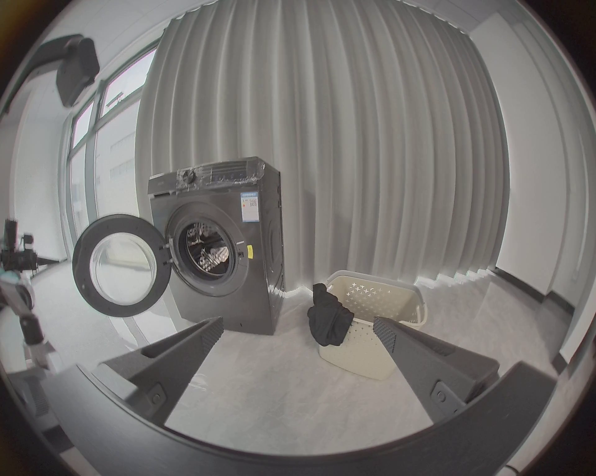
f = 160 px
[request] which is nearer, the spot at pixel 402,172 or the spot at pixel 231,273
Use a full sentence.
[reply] Between the spot at pixel 231,273 and the spot at pixel 402,172, the nearer to the camera turns out to be the spot at pixel 231,273.
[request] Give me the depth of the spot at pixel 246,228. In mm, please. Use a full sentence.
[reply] The distance between the lens and the spot at pixel 246,228 is 595 mm.
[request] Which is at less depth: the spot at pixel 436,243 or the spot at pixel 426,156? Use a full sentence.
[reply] The spot at pixel 436,243 and the spot at pixel 426,156 differ in depth, and the closer of them is the spot at pixel 426,156.
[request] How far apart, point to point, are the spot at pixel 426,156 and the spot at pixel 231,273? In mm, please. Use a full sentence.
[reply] The estimated distance from the spot at pixel 231,273 to the spot at pixel 426,156 is 1360 mm.
